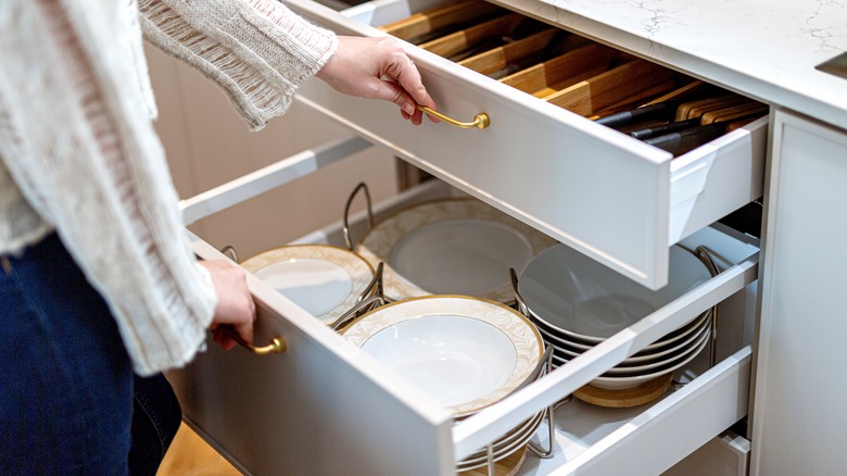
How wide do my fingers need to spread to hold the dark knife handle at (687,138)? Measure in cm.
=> Something like 2.1 centimeters.
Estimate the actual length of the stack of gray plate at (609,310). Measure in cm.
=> 24.3 centimeters or so.
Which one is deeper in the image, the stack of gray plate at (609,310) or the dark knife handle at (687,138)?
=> The stack of gray plate is more distant.
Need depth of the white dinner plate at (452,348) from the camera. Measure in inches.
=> Approximately 74.8 inches.
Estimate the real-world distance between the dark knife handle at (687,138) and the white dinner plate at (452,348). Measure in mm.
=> About 377 millimeters, straight-line.
